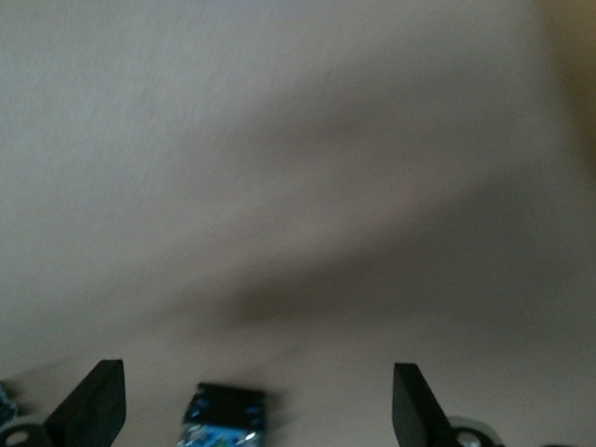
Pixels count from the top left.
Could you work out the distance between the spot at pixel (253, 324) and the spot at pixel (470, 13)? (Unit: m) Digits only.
0.158
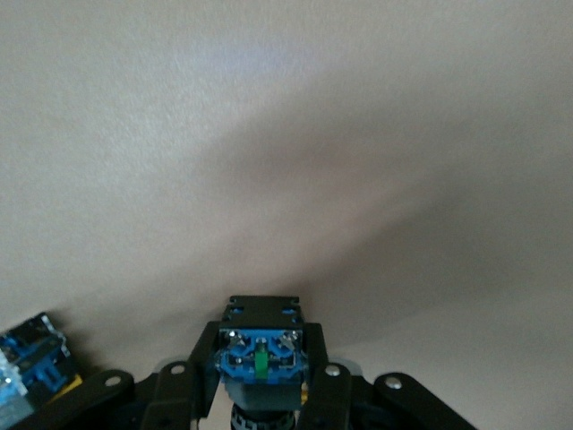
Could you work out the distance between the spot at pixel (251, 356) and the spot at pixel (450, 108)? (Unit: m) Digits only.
0.130
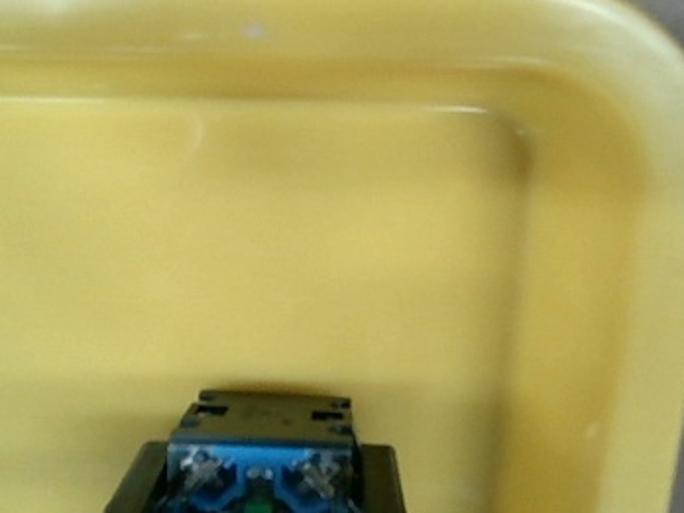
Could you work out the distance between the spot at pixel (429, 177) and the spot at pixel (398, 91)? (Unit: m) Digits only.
0.020
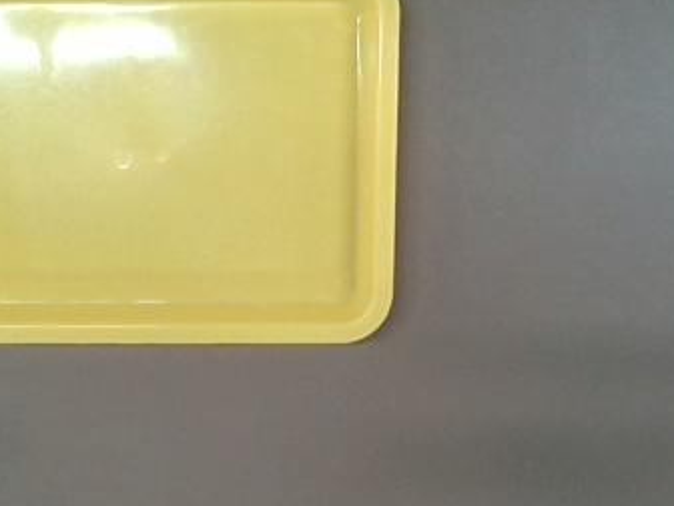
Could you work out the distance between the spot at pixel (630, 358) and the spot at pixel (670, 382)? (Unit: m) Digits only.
0.038
